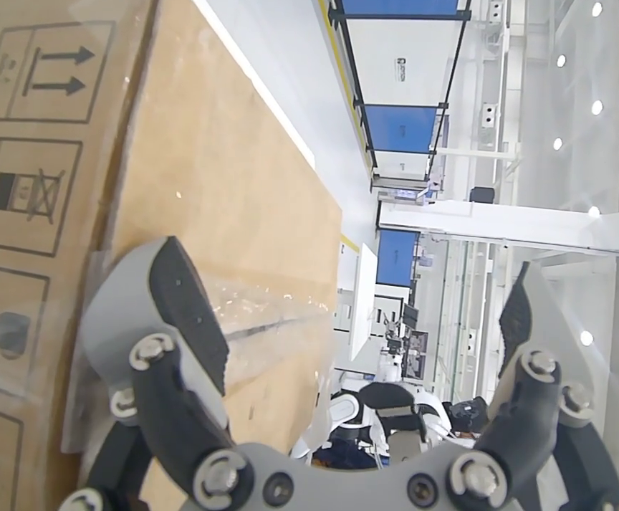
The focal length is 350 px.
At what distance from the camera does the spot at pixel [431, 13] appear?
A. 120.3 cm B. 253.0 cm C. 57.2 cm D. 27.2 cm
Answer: B
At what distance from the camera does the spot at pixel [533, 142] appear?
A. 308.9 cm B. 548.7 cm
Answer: B
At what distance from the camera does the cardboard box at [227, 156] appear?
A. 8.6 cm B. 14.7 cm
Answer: B
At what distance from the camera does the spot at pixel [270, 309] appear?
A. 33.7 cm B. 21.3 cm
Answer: B
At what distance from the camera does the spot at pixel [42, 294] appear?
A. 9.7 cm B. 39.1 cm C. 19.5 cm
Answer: A
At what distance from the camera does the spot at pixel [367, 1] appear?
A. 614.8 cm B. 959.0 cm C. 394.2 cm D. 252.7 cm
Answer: D
